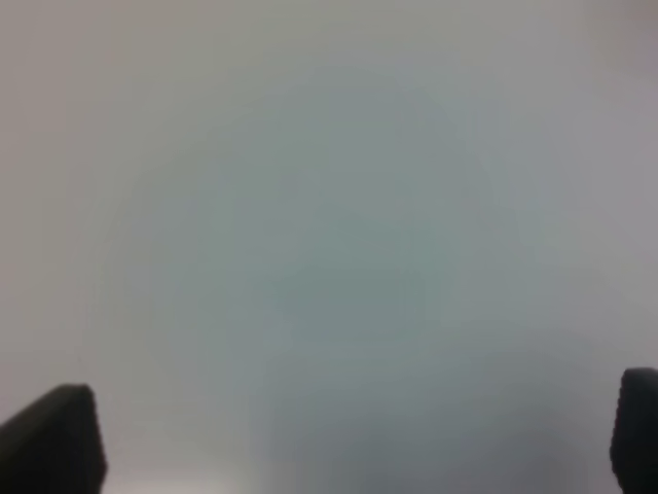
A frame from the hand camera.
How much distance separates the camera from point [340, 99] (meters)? 0.417 m
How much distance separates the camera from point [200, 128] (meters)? 0.401 m
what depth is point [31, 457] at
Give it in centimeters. 9.5 cm
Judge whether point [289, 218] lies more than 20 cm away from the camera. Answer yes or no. yes
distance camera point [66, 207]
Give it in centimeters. 37.3 cm
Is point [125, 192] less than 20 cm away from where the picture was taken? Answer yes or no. no
